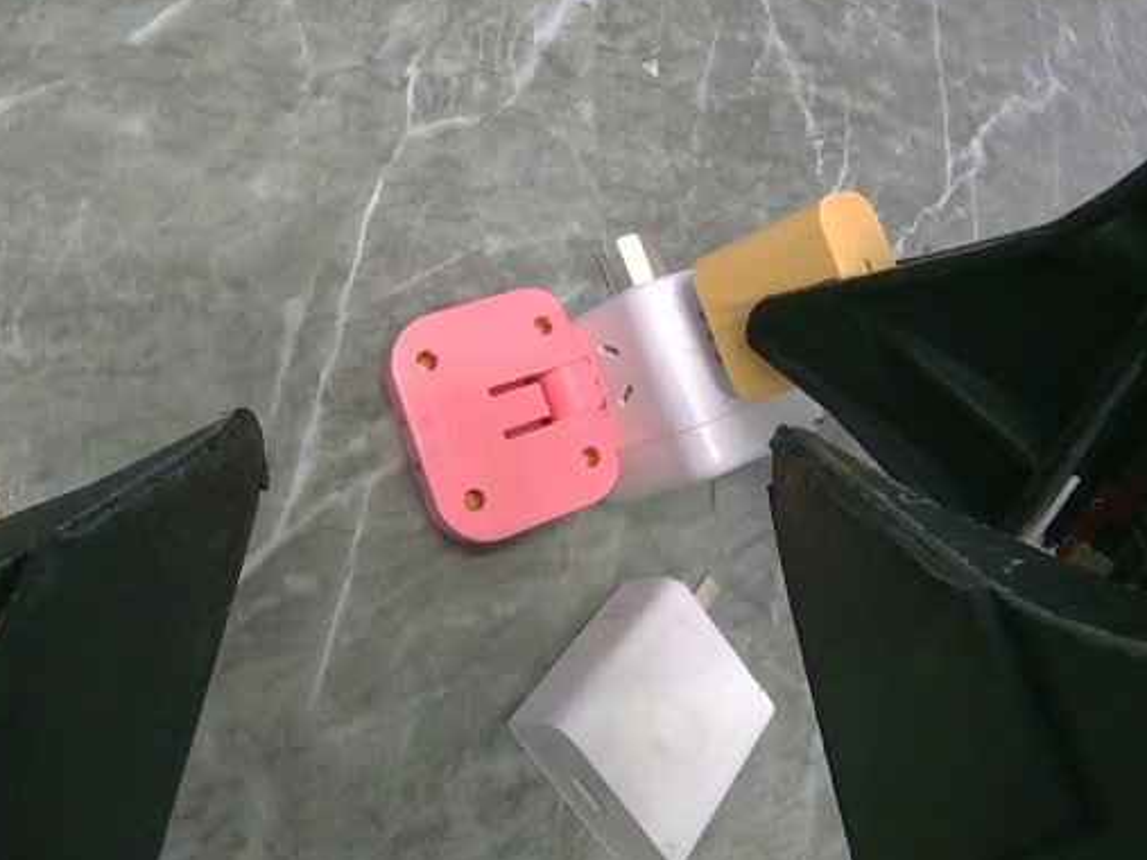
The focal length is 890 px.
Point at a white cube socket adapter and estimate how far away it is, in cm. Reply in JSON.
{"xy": [645, 720], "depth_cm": 23.2}
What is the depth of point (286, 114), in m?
0.26
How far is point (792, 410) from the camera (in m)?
0.26
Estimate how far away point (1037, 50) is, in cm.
57.1
